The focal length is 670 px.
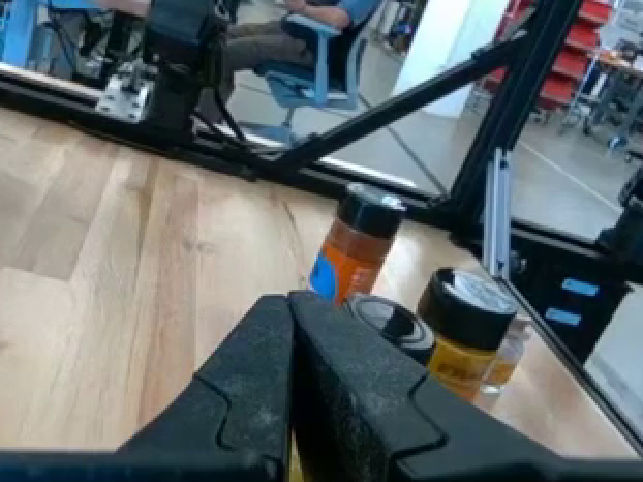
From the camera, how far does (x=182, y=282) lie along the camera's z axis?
0.486 m

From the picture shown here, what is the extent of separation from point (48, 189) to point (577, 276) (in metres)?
0.670

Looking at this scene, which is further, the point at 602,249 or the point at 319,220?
the point at 602,249

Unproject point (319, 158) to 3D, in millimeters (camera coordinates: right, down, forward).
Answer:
(-5, -98, 797)

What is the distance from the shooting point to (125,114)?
2.360 feet

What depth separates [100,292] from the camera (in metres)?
0.432

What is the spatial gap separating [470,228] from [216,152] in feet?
1.031

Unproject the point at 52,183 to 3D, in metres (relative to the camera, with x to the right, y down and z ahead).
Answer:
(-0.235, -0.050, 0.558)

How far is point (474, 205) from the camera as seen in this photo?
82.0cm

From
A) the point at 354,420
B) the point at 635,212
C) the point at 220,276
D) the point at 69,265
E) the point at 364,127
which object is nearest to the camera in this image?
the point at 354,420

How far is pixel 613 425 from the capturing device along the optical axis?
0.527m

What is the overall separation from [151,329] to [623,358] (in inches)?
115.76

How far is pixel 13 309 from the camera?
380 millimetres

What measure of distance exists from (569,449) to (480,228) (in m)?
0.379

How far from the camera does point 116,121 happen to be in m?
0.710

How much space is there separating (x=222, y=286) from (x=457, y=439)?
0.447 metres

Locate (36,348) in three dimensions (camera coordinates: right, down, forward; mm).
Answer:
(-159, 61, 358)

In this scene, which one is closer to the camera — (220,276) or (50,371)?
(50,371)

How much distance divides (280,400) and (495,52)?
753 mm

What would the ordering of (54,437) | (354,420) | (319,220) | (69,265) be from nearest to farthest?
(354,420) → (54,437) → (69,265) → (319,220)

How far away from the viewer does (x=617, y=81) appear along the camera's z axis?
15.923ft

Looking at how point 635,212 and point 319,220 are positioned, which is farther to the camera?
point 635,212

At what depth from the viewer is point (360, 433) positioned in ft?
0.225
